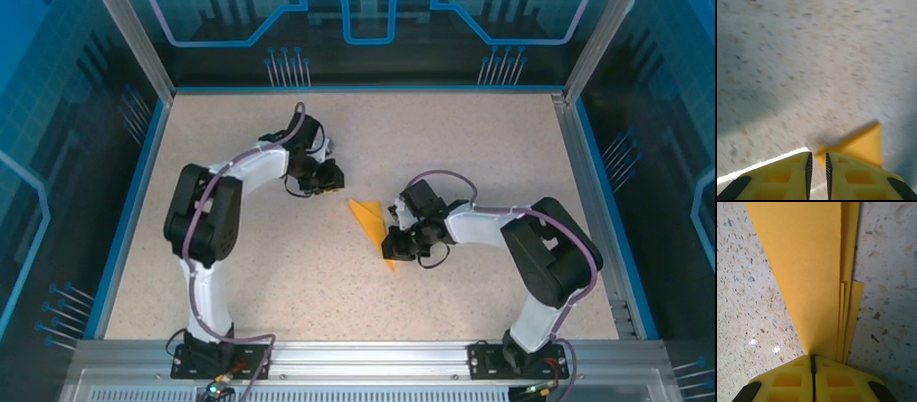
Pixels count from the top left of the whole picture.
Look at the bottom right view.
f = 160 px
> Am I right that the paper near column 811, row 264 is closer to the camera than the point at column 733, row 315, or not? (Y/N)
Y
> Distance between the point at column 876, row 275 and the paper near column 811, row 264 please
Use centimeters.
It comes to 2.7 centimeters.
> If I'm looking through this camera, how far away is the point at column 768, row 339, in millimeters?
Looks like 114 millimeters.
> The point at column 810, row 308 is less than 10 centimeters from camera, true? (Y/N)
Y
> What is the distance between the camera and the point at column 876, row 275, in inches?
About 2.4 inches from the camera.
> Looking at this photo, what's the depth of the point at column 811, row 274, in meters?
The camera is 0.073 meters from the point at column 811, row 274.
